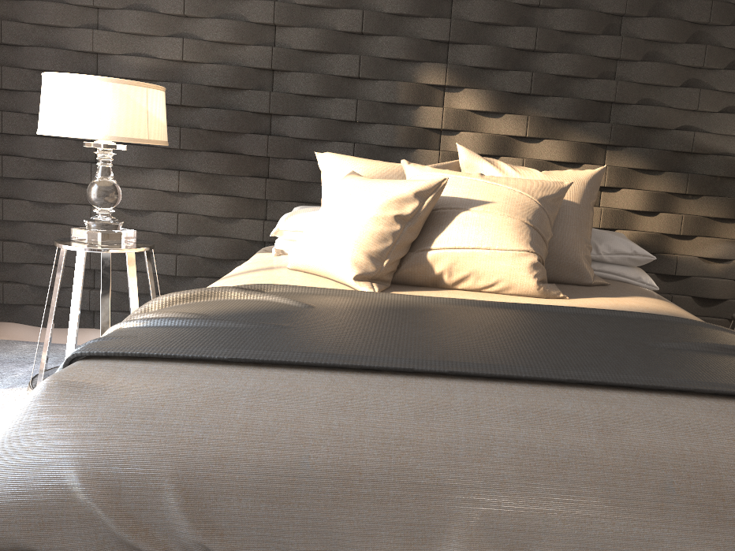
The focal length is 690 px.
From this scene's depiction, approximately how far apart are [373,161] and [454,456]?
172 centimetres

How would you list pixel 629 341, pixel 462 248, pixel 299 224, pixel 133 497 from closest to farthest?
pixel 133 497 → pixel 629 341 → pixel 462 248 → pixel 299 224

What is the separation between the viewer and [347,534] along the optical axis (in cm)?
121

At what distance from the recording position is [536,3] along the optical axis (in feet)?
10.2

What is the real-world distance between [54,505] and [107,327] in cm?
162

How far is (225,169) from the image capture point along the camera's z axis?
332 cm

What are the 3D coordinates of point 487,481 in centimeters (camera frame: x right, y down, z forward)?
(21, 36, 121)

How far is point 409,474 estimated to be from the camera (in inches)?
48.1

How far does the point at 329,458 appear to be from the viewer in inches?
48.9

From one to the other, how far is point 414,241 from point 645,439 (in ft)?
4.01

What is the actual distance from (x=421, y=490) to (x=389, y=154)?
90.0 inches

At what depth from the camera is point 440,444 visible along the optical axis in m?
1.25

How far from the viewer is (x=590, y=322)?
185 cm

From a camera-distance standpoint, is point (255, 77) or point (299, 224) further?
point (255, 77)

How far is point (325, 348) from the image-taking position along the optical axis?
1.51 meters

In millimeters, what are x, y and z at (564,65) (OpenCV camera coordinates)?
(913, -976, 3137)

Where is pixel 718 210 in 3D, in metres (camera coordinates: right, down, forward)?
(1.69, -0.32, 3.18)

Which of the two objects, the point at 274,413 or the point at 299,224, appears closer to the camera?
the point at 274,413

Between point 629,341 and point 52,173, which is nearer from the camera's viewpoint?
point 629,341

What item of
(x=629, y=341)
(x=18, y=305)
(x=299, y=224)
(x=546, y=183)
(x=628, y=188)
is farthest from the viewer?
(x=18, y=305)

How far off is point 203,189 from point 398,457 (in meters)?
2.39

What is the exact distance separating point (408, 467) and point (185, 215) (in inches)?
95.1

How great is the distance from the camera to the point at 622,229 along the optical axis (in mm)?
3262
